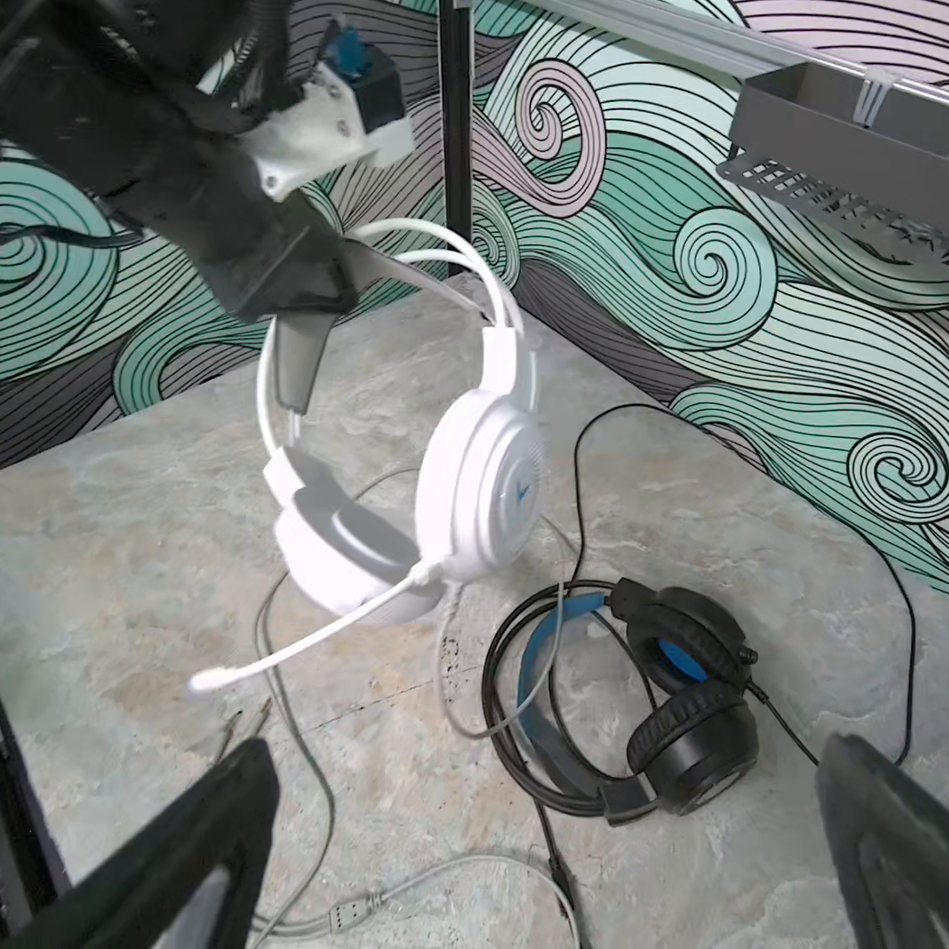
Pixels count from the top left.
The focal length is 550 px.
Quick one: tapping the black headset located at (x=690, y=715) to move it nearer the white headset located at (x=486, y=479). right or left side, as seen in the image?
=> right
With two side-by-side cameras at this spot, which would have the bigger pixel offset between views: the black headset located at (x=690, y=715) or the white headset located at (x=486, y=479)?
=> the white headset
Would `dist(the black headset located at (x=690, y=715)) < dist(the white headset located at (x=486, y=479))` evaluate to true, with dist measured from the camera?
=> no
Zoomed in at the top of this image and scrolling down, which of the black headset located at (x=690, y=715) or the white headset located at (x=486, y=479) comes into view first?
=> the white headset
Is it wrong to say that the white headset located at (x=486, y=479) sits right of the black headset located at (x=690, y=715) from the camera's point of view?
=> yes
